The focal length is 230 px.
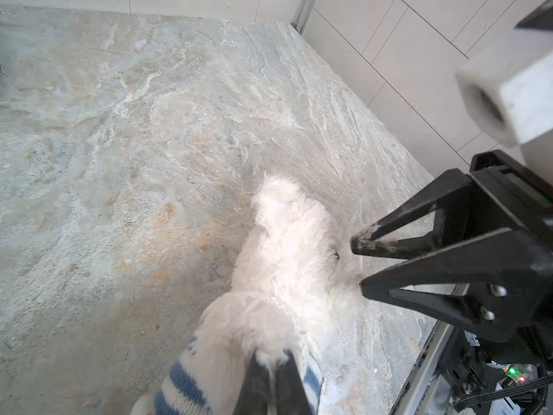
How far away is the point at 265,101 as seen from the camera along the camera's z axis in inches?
17.96

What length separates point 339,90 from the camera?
595 millimetres

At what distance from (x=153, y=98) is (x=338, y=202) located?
32.5cm

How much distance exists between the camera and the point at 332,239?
0.629 ft

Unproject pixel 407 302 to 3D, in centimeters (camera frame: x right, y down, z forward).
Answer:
(8.2, 5.6, 14.4)

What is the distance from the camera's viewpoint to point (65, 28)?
36.2 centimetres

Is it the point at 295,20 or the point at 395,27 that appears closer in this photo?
the point at 395,27

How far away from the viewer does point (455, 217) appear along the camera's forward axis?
0.157 m

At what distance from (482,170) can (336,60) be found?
658 millimetres

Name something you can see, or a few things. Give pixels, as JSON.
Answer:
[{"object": "blue-and-white striped shirt", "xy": [181, 380]}]

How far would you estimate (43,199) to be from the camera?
9.10 inches

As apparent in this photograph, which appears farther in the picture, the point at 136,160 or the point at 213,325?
the point at 136,160

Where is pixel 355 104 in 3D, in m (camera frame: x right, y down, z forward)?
(0.192, -0.233, 0.586)

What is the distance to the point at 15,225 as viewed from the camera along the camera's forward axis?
211mm

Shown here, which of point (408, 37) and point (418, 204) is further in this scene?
point (408, 37)

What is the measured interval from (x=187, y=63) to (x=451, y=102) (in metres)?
0.557

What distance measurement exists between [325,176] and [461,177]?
0.865 feet

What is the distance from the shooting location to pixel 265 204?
0.185 m
